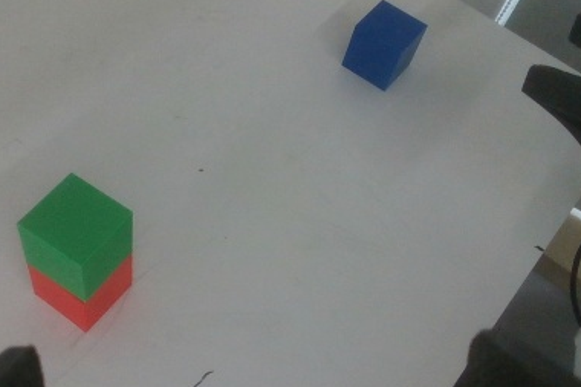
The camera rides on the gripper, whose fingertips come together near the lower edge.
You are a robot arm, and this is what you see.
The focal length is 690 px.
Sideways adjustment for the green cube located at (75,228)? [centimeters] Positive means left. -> 10.2
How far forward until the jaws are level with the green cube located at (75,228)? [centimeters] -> 29.2
